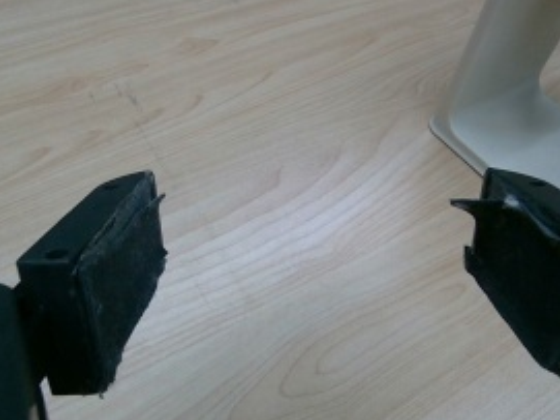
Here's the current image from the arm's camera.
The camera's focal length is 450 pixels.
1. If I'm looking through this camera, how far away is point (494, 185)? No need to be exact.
4 in
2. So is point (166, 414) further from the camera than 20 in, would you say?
no
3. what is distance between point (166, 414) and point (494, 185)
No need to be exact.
7 in
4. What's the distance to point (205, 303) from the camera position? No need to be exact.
10 in
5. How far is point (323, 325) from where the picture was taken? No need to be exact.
10 in
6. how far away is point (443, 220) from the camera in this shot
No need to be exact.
12 in
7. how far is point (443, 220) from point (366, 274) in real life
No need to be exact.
3 in
